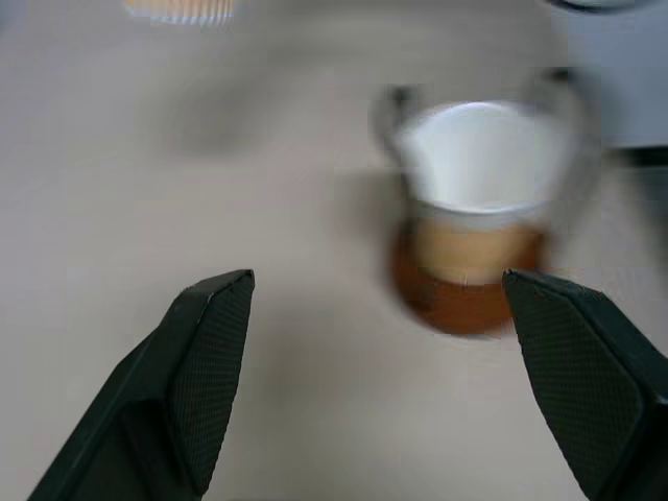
[request] camera to the spot at pixel (x=435, y=327) distance pls
A. 26.3 centimetres
B. 106.1 centimetres
C. 212.8 centimetres
D. 52.8 centimetres
[reply] A
[request] Guess how far the spot at pixel (x=162, y=477) is from the lens.
A. 6.3 centimetres
B. 24.4 centimetres
C. 12.4 centimetres
[reply] A
[request] The spot at pixel (x=128, y=380) and the spot at pixel (x=537, y=386): which of them is farther from the lens?
A. the spot at pixel (x=537, y=386)
B. the spot at pixel (x=128, y=380)
[reply] A
